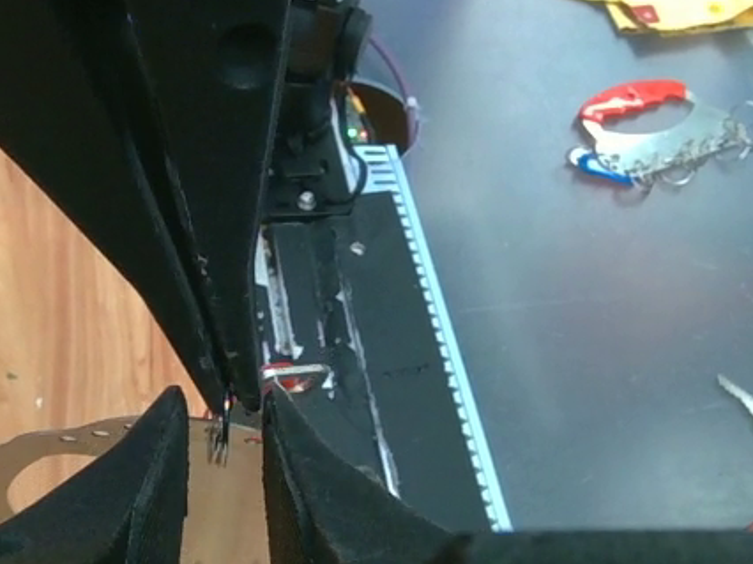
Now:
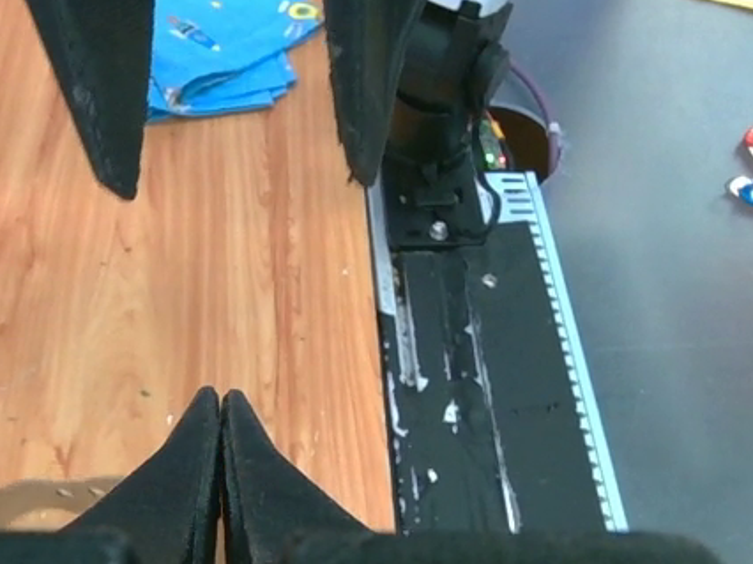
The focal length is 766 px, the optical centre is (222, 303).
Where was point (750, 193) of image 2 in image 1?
[587, 162]
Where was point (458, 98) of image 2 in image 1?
[325, 67]
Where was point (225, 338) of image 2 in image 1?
[95, 316]
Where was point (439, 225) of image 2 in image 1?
[306, 195]
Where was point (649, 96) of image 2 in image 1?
[495, 74]
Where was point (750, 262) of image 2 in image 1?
[590, 225]
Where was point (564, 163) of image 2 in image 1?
[422, 136]
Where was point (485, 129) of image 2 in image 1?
[347, 105]
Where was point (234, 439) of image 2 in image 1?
on the gripper
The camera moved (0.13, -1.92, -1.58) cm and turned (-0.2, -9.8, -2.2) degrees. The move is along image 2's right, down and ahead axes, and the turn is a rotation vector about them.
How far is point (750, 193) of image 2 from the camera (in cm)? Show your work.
Match in image 1: (587, 162)
Lens distortion: too large to triangulate
Estimated depth ≈ 55.6 cm
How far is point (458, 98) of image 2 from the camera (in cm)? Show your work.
Match in image 1: (325, 67)
Lens distortion: small
With the camera's turn undone = (325, 67) rotated by (0.2, 9.8, 2.2) degrees = (473, 61)
Parallax in y = 61 - 98 = -37 px
Pixels from centre = 61 - 303 = -242 px
Depth = (focal length * move down - pixels from centre * move ahead) / parallax = (766 * (-1.92) - (-242) * (-1.58)) / (-37) = (-1470.72 - 382.36) / (-37) = -1853.08 / (-37) = 50.1 cm
